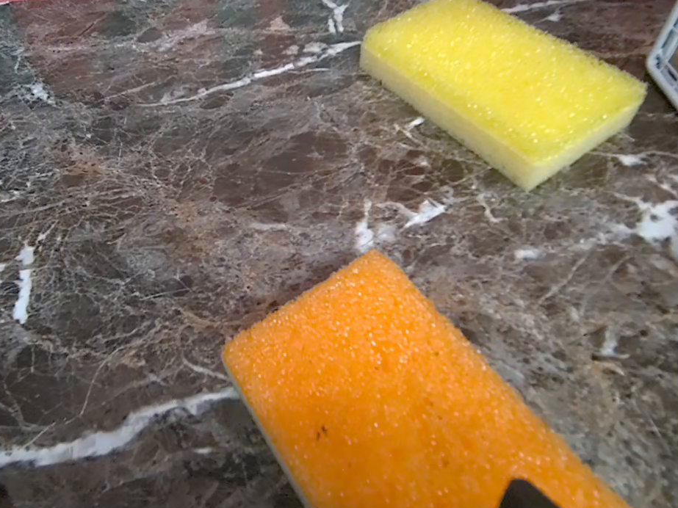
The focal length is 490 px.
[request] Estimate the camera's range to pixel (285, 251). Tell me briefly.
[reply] Somewhere near 211 mm.
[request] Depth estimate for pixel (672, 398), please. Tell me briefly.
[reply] Looks like 183 mm.
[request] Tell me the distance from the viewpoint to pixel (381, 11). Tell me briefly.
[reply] 318 mm or so.
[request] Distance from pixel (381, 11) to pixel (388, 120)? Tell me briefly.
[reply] About 99 mm apart.
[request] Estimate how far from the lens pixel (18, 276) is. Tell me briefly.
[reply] Around 199 mm.
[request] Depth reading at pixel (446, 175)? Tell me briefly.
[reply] Estimated at 238 mm.
